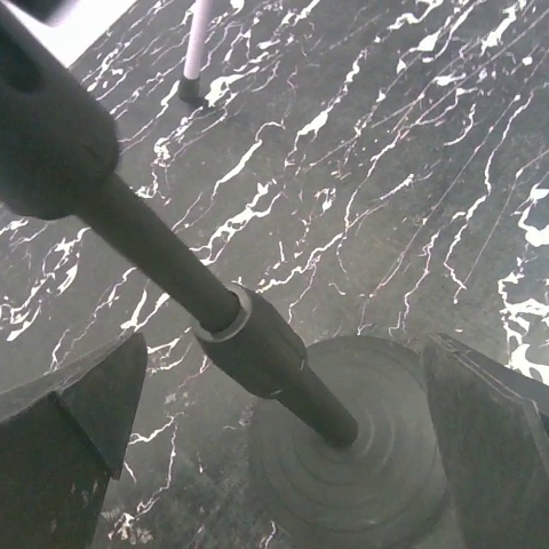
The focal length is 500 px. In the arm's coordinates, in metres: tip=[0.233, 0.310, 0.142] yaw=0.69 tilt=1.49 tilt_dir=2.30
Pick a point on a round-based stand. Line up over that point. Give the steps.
Round-based stand: at (353, 496)
Spot straight below the gripper: (282, 343)
Gap right in the image ≈ -0.012 m, ignoring height (the point only appears right of the landing spot because of the viewpoint)
Gap up in the image ≈ -0.020 m
Image right, in the arm's axes = (cos(yaw), sin(yaw)) = (cos(0.69), sin(0.69)) = (0.771, 0.637)
Image up, in the arm's axes = (-sin(yaw), cos(yaw)) = (-0.637, 0.771)
Move = gap right × image right + gap up × image up = -0.012 × (0.771, 0.637) + (-0.020) × (-0.637, 0.771) = (0.003, -0.023) m
Target = tip + move = (0.233, 0.310) + (0.003, -0.023) = (0.236, 0.287) m
Length of the move = √(0.003² + (-0.023)²) = 0.023 m
Already lined up (within 0.02 m)? 0.023 ≥ 0.02, so no
